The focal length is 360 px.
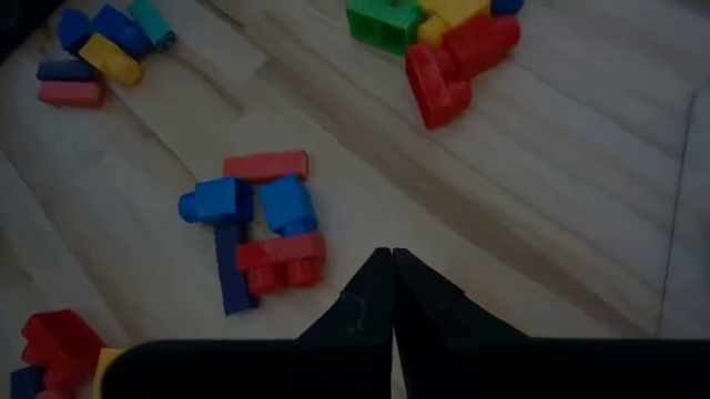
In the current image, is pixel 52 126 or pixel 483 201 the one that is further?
pixel 52 126

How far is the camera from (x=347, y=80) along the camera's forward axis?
33.7cm

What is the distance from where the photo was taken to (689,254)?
0.795 feet

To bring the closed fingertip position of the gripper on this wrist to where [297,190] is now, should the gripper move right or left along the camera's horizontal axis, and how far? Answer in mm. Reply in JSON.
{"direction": "left", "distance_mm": 58}

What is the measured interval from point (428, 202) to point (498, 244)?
0.061 m

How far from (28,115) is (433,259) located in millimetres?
486

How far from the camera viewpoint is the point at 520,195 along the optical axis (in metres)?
0.277

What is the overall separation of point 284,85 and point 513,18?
20.9cm

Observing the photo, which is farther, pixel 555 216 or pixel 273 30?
pixel 273 30

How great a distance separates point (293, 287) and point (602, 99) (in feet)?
0.949

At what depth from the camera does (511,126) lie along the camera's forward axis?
0.293m

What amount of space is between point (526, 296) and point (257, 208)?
0.743 feet

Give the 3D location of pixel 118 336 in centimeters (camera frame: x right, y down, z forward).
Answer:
(-21.2, 11.9, 31.6)

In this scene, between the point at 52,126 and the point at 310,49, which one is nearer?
the point at 310,49

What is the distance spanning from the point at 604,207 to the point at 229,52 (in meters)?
0.373

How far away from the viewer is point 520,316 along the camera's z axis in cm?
25.4

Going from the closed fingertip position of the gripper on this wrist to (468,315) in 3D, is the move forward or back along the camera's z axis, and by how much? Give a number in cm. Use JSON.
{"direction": "back", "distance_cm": 4.3}

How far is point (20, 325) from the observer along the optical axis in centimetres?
34.0

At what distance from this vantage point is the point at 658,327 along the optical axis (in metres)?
0.235

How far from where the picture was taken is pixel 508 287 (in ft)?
0.856

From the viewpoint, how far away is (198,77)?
377mm

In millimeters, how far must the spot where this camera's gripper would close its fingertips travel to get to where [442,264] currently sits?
177

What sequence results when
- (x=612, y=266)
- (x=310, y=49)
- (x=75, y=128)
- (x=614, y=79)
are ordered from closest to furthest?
(x=612, y=266), (x=614, y=79), (x=310, y=49), (x=75, y=128)

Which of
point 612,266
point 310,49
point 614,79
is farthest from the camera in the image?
point 310,49

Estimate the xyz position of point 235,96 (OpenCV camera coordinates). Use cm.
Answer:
(-12.3, -10.5, 35.9)

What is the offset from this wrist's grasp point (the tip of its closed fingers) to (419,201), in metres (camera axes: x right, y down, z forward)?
(0.039, -0.019, 0.183)

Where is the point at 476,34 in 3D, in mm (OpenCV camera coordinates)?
(94, -134, 287)
